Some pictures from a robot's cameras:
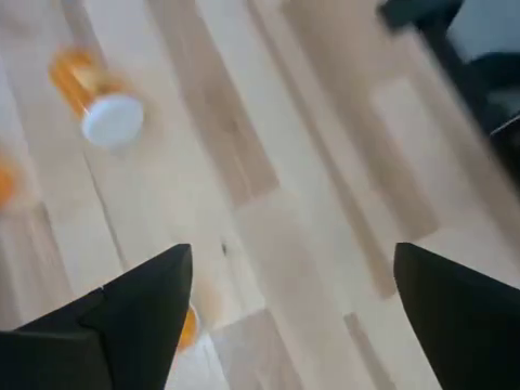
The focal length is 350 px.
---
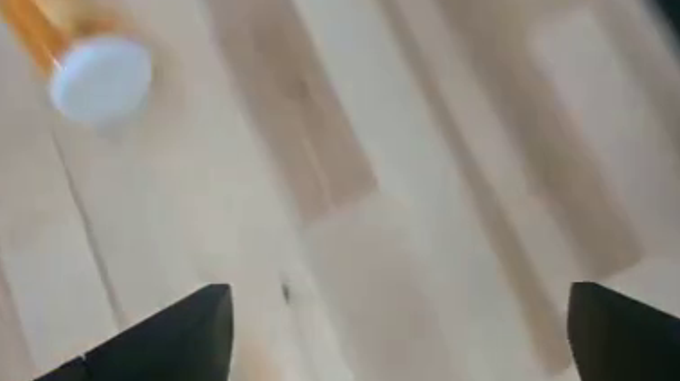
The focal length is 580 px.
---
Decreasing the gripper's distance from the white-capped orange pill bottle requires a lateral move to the left.
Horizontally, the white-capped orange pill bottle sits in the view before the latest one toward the left.
